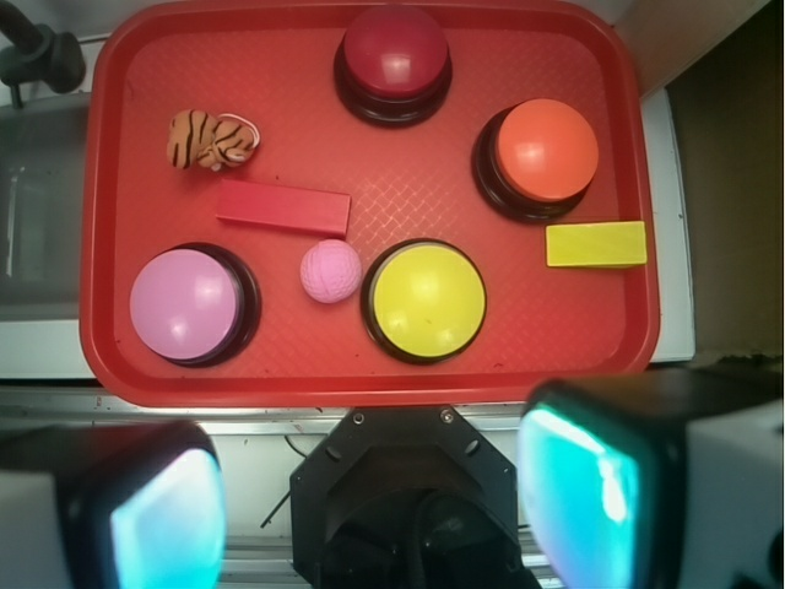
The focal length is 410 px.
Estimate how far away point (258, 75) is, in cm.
29.4
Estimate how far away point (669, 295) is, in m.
0.295
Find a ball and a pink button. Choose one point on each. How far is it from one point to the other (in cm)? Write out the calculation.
Ball: at (330, 270), depth ≈ 24.9 cm
Pink button: at (188, 304), depth ≈ 25.2 cm
Offset in the image plane ≈ 9.3 cm
Depth offset = 25.2 − 24.9 = 0.3 cm
Total distance = √(offset in the image plane² + depth offset²) = √(9.3² + 0.3²) = 9.3 cm
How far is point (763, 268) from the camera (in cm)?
23.6
